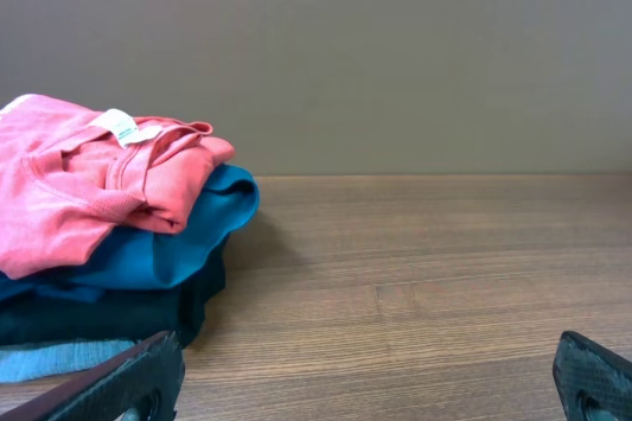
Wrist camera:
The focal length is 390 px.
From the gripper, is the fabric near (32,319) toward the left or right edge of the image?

left

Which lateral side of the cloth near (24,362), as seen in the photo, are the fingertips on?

right

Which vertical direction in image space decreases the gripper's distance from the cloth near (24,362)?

down

